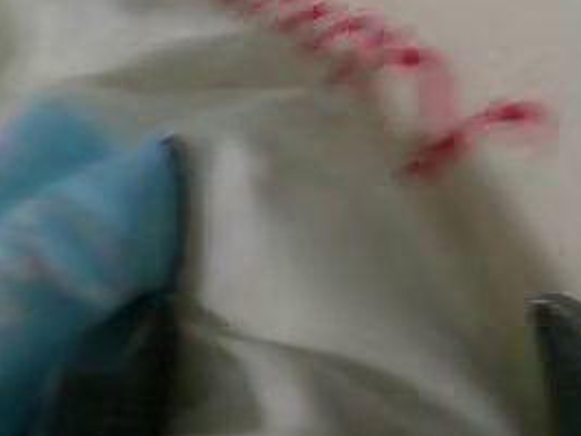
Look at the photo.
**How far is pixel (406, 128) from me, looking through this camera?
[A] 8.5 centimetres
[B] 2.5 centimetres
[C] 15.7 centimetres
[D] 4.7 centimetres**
C

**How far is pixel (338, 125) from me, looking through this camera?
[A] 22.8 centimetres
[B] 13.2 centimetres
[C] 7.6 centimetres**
B

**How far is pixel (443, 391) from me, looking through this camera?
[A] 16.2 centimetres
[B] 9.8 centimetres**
B

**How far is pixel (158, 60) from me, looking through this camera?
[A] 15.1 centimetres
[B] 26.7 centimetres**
A

